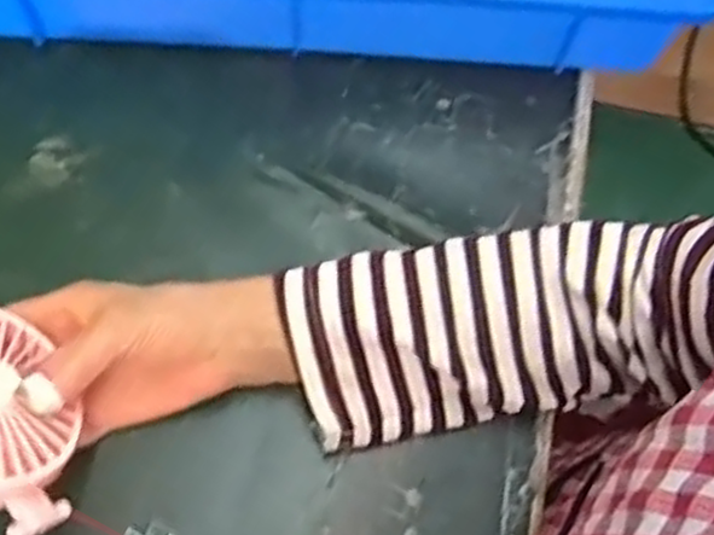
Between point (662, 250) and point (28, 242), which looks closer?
point (662, 250)

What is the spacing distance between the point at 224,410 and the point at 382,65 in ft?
0.719

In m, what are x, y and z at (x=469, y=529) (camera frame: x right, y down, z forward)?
(0.055, 0.128, 0.424)

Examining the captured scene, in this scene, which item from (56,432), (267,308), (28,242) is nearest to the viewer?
(56,432)

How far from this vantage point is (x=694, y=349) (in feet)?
1.243

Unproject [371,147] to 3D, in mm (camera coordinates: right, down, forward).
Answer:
(8, -67, 497)

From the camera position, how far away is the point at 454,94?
512mm

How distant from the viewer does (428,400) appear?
1.395 ft

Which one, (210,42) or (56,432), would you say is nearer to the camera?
(56,432)

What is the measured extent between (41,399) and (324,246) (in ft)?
0.572

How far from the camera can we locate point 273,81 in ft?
1.659

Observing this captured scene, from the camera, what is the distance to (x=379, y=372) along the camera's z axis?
41.6cm

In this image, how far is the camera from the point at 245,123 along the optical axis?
0.495 m

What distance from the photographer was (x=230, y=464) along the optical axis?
16.94 inches

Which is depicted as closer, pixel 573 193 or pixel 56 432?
pixel 56 432

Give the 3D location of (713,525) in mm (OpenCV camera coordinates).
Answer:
(111, 81, 275)

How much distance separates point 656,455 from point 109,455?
255 millimetres

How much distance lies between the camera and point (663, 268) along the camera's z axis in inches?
15.71

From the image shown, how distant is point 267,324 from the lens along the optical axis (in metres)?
0.411

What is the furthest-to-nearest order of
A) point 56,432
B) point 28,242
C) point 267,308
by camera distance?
point 28,242
point 267,308
point 56,432

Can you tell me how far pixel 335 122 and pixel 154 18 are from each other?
0.376 ft

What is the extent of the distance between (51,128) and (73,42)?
5.3cm

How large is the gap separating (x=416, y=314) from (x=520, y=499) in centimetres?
10.8
